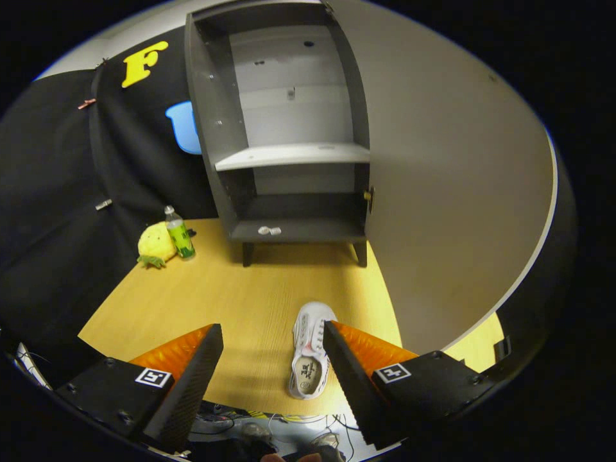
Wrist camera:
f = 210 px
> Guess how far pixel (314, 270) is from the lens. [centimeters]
Approx. 58 centimeters
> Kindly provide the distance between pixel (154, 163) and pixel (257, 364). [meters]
Approx. 0.93 meters
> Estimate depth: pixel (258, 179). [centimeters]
Approx. 71 centimeters
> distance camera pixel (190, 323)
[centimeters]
Approx. 40 centimeters
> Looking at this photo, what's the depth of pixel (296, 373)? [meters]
Approx. 0.27 meters
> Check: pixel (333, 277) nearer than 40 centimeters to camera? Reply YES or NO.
NO
